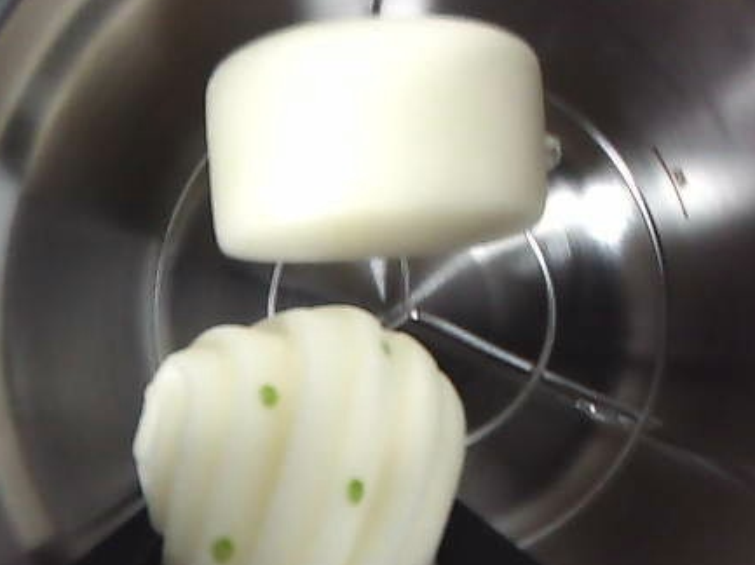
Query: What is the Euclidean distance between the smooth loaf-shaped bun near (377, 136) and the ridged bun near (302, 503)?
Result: around 6.1 cm
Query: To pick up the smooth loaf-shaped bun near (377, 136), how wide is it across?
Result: around 3.8 cm
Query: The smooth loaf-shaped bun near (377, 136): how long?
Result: around 5.9 cm
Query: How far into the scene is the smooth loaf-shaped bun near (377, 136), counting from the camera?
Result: around 12.4 cm
